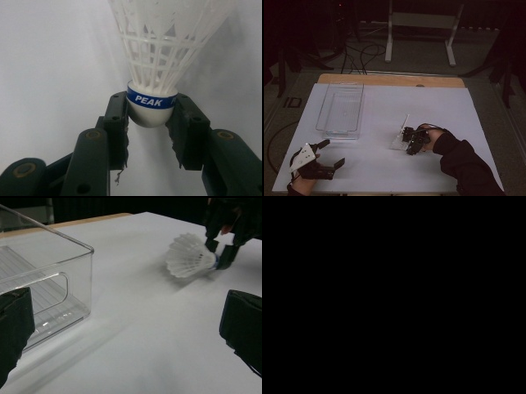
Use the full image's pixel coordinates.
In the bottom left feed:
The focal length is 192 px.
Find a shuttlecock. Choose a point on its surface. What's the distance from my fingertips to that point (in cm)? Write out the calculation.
Where the fingertips would meet: pixel (125, 301), depth ≈ 11.4 cm
Shuttlecock: pixel (188, 256), depth ≈ 29.1 cm
Ahead = object depth − fingertip depth = 29.1 − 11.4 = 17.7 cm
Right of the fingertips ≈ 11.2 cm
Down from the fingertips ≈ -5.7 cm
Straight-line distance = √(ahead² + right² + down²) = √(17.7² + 11.2² + (-5.7)²) = 21.7 cm
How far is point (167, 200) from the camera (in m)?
1.062
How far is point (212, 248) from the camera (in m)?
0.308
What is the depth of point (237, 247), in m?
0.274
